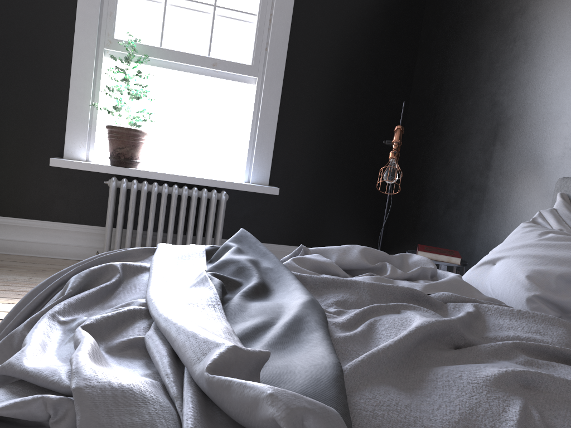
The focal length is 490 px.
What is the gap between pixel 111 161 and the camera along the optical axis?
4.31 meters

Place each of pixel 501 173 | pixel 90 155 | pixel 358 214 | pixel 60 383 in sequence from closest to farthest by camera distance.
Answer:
pixel 60 383, pixel 501 173, pixel 90 155, pixel 358 214

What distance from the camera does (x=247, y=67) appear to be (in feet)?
15.1

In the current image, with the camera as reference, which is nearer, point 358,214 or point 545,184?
point 545,184

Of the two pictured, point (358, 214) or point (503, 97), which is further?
point (358, 214)

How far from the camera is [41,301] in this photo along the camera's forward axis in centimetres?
195

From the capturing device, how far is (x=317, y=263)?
213cm

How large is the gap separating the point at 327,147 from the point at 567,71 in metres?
2.32

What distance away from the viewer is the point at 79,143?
4.31 metres

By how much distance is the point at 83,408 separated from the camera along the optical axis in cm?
78

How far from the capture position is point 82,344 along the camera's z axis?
971 millimetres

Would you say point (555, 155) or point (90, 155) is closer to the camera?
point (555, 155)

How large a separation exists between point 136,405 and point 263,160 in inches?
157

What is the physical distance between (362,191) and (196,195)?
177 cm

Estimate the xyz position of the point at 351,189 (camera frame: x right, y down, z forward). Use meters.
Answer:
(0.68, -0.35, 5.13)

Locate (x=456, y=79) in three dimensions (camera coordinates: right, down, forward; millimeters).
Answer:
(1506, -1264, 4342)

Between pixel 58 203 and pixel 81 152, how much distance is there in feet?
1.76

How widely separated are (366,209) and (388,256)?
3.01 metres

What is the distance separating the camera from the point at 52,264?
14.0 feet

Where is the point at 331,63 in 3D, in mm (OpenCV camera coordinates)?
(455, -1583, 4886)

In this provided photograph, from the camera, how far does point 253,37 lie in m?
4.58

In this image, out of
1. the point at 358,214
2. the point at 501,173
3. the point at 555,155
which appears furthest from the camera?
the point at 358,214

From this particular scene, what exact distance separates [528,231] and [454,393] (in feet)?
5.39
